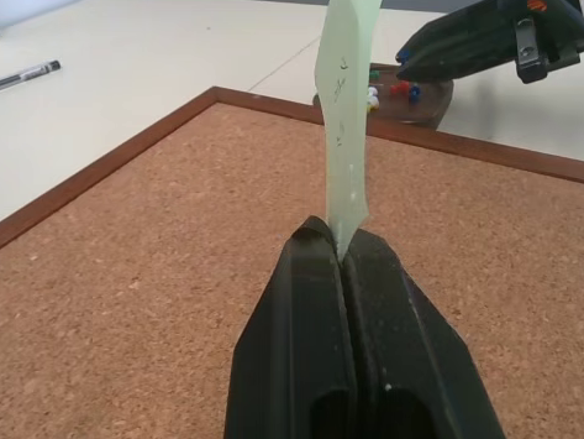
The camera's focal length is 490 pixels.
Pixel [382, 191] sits 252 millimeters from the camera.
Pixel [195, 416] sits 162 millimeters from the camera.
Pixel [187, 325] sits 191 millimeters from the camera.
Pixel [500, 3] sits 247 millimeters from the camera.
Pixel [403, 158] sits 273 millimeters from the camera.
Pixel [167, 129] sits 318 millimeters from the camera.
